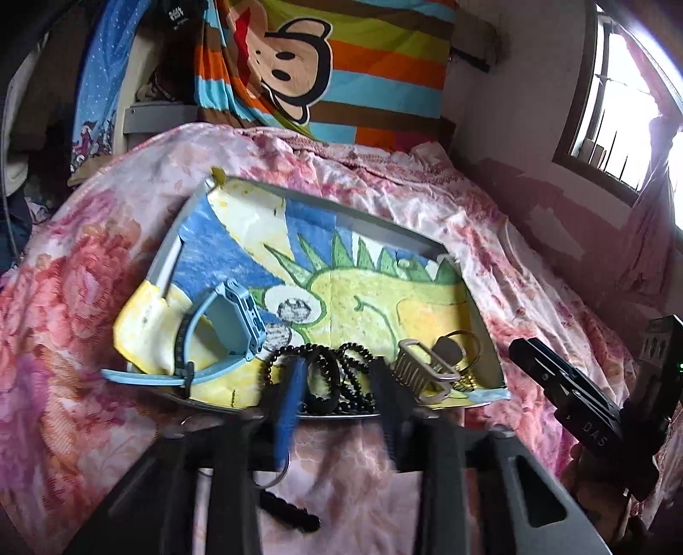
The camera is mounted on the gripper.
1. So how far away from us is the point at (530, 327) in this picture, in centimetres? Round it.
36
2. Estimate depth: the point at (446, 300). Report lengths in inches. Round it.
13
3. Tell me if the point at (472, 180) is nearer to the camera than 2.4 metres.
yes
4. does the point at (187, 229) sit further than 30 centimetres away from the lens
no
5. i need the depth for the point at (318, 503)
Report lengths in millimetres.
130
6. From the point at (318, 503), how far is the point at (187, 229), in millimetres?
252
